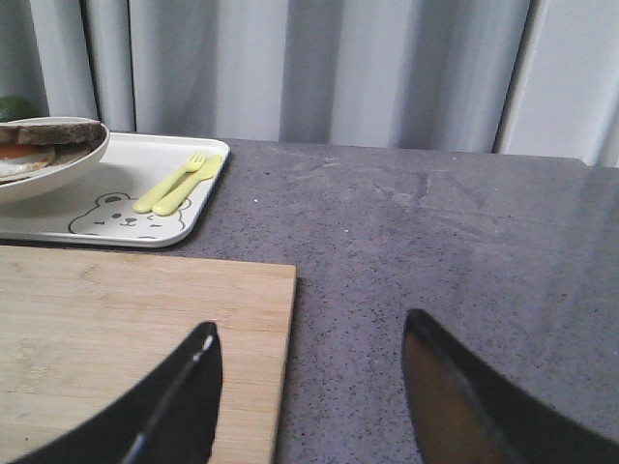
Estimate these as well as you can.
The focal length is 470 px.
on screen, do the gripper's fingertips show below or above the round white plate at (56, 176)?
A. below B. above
A
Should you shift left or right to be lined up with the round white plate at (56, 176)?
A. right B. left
B
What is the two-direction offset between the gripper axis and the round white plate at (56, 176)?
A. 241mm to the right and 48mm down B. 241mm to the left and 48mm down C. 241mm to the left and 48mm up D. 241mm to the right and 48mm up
B
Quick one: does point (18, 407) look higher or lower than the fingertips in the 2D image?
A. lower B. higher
A
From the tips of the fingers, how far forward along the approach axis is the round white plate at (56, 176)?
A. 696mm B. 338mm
B
